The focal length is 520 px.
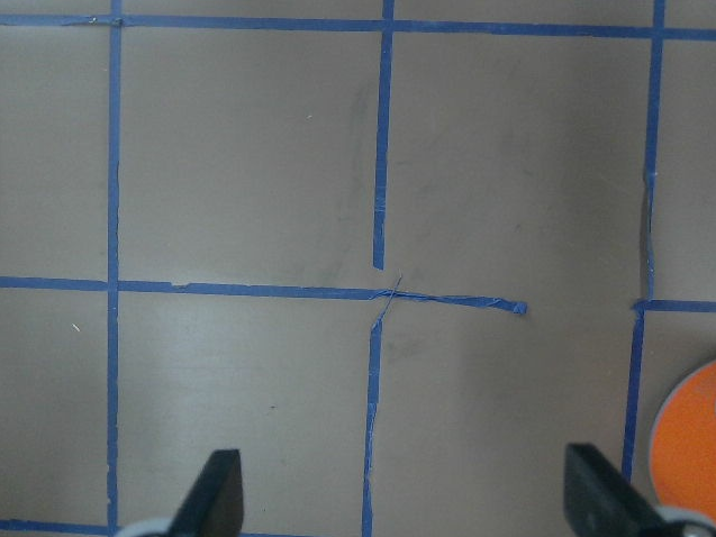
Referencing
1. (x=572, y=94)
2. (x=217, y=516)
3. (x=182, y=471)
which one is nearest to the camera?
(x=217, y=516)

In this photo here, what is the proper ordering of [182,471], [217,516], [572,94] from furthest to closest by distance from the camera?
1. [182,471]
2. [572,94]
3. [217,516]

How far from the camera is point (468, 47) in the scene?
46.1 centimetres

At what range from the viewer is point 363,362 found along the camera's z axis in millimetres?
483

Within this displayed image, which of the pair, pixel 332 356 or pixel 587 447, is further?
pixel 332 356

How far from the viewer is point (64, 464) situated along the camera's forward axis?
1.638 ft

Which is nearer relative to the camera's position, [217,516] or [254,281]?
[217,516]

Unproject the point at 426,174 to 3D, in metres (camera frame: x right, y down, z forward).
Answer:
(0.062, -0.084, 0.470)

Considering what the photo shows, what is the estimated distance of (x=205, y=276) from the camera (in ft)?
1.581

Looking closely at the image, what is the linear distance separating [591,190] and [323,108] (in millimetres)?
252

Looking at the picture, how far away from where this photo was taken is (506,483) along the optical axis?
48.8 centimetres

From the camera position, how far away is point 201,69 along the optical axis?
468 mm

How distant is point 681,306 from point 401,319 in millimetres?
254

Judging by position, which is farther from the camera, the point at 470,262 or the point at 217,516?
the point at 470,262

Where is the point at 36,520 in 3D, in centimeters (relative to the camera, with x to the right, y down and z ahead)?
(-31.3, 24.6, 50.4)

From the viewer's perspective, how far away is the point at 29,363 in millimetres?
493

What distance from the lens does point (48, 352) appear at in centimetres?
49.1

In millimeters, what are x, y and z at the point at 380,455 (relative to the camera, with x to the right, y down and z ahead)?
(21, 176, 489)

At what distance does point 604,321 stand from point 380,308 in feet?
0.670

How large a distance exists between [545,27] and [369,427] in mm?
394

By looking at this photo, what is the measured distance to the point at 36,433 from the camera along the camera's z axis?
1.633 feet

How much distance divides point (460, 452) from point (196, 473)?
0.251m

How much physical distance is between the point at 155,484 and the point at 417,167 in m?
0.388
